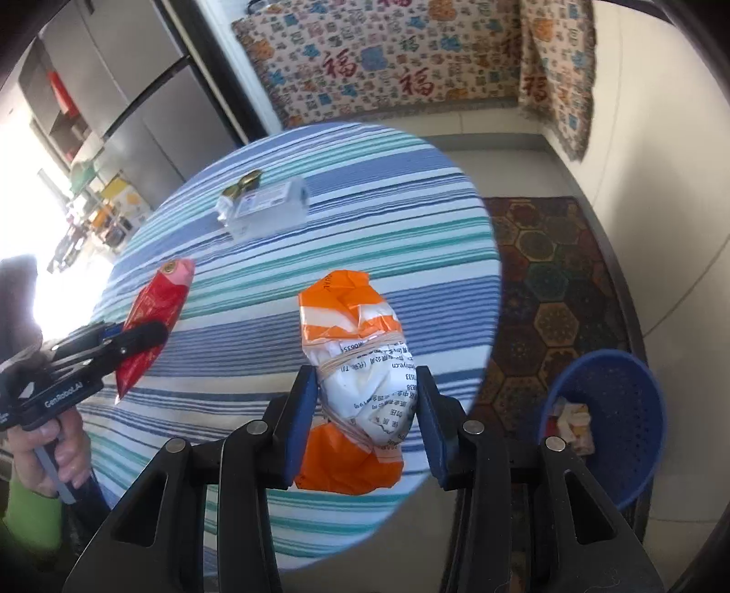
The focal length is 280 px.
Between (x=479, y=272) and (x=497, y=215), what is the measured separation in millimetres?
728

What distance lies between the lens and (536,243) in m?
0.698

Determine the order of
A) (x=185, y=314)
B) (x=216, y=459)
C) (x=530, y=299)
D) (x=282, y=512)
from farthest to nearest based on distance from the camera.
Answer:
(x=530, y=299)
(x=185, y=314)
(x=282, y=512)
(x=216, y=459)

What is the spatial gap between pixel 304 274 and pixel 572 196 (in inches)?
39.76

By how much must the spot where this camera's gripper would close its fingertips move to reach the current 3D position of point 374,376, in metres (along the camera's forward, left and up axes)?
(-0.031, -0.003, 0.011)

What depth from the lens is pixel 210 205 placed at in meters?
0.374

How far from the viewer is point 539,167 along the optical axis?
862mm

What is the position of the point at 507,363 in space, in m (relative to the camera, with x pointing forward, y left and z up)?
(0.565, -0.324, -0.134)

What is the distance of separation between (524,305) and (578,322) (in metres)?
0.157

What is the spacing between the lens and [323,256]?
24.2cm

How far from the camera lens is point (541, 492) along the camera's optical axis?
49 millimetres

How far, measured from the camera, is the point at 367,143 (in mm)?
337

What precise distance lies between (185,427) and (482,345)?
9.36 inches

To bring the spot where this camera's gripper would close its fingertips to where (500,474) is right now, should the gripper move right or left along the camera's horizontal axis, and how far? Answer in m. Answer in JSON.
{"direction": "right", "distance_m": 0.032}

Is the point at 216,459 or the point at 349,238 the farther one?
the point at 349,238

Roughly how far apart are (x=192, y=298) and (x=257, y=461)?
25.9cm

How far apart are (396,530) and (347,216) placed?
0.589m

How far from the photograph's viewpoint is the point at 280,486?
0.198ft

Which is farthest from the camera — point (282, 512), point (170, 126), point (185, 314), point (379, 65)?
point (170, 126)

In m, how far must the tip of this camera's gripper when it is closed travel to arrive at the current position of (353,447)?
0.036

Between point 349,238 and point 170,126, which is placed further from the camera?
point 170,126

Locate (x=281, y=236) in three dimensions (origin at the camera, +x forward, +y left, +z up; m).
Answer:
(0.272, 0.082, 0.067)

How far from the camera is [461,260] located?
0.205 meters

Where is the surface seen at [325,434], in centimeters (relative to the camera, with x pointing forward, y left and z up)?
(10.0, 1.4, -5.0)

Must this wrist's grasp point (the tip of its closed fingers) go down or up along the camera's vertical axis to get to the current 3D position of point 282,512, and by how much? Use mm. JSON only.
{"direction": "down", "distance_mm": 97}

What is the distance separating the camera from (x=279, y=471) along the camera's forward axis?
6.0cm

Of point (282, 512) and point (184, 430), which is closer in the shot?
point (282, 512)
